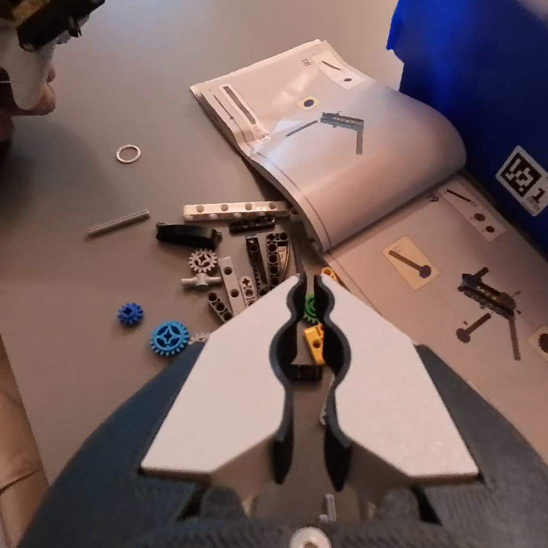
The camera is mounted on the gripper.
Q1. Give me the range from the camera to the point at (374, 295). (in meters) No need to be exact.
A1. Looking through the camera, the point at (374, 295) is about 0.22 meters away.

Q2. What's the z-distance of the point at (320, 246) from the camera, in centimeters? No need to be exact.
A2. The distance between the lens and the point at (320, 246) is 22 centimeters.

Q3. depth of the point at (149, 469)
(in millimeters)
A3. Along the camera's viewing axis, the point at (149, 469) is 64 millimeters out.

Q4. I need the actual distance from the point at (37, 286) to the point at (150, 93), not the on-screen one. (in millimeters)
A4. As the crow flies, the point at (37, 286) to the point at (150, 93) is 174 millimeters.

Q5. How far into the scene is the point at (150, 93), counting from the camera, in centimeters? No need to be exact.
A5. The range from the camera to the point at (150, 93) is 31 centimeters.

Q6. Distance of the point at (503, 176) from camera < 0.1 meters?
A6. no

